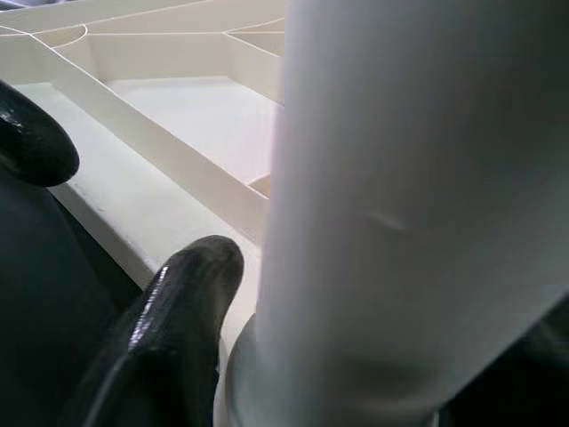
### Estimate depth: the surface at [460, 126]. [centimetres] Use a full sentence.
The surface at [460, 126] lies at roughly 6 cm from the camera.

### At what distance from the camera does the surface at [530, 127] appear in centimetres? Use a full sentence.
The surface at [530, 127] is at a depth of 5 cm.

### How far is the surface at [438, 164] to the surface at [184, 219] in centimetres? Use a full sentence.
A string stretched from the surface at [438, 164] to the surface at [184, 219] would measure 11 cm.

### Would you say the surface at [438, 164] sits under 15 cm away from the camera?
Yes

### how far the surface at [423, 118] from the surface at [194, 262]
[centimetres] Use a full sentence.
The surface at [423, 118] and the surface at [194, 262] sit about 5 cm from each other.

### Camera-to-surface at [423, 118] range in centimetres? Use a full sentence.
From the lens, the surface at [423, 118] is about 6 cm away.

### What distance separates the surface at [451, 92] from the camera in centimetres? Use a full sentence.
The surface at [451, 92] has a depth from the camera of 6 cm.

